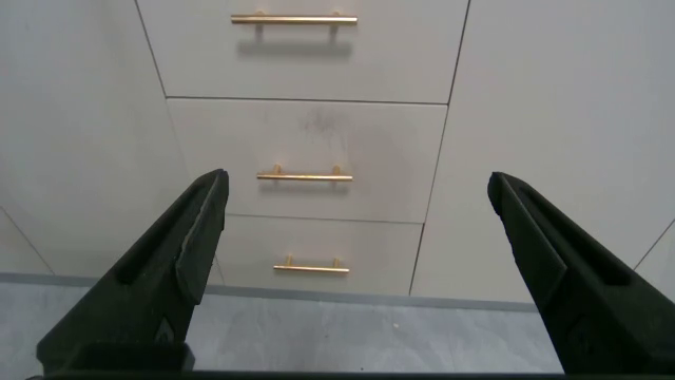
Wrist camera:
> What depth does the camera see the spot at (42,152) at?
0.565 m
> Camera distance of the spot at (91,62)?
0.460 m
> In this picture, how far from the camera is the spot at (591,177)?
0.522 m
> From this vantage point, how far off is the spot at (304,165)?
0.536 m
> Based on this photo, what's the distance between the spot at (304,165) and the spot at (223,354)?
0.467 m
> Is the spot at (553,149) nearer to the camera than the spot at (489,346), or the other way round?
The spot at (553,149)
